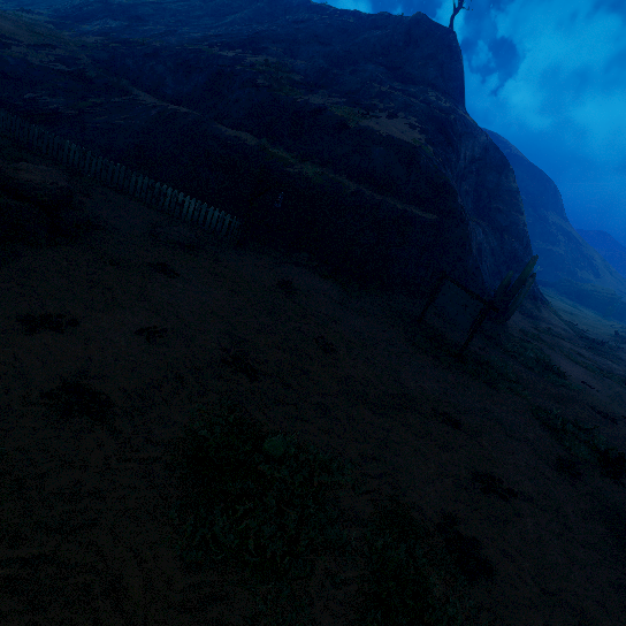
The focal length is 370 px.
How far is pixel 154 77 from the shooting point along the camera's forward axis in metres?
25.7

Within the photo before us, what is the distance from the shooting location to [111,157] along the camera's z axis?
1699 centimetres

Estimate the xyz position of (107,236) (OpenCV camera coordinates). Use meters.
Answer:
(-5.66, -2.11, 10.44)

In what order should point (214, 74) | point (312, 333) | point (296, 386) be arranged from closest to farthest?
point (296, 386) < point (312, 333) < point (214, 74)

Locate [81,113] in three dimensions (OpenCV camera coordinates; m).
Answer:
(-11.70, -10.10, 19.22)

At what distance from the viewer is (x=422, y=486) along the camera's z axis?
5884 mm

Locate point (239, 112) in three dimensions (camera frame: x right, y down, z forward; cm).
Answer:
(-425, -1179, 2192)

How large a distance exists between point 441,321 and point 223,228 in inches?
383

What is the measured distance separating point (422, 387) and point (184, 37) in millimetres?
37234

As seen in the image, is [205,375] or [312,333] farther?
[312,333]

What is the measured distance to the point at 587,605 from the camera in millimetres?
4851

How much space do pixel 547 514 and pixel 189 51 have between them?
33.7 m

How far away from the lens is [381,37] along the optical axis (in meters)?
35.9

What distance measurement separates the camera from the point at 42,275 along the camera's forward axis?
7.36m

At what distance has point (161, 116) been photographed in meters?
18.7

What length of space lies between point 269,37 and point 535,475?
39.7 m

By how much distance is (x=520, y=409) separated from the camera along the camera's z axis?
1040cm

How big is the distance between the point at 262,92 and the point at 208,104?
3.95 metres

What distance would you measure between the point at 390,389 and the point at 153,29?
141 feet

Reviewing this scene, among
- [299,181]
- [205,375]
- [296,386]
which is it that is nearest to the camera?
[205,375]

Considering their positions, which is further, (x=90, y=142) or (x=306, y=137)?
(x=306, y=137)

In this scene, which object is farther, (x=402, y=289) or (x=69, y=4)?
(x=69, y=4)

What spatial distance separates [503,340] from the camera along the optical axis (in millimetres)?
17232
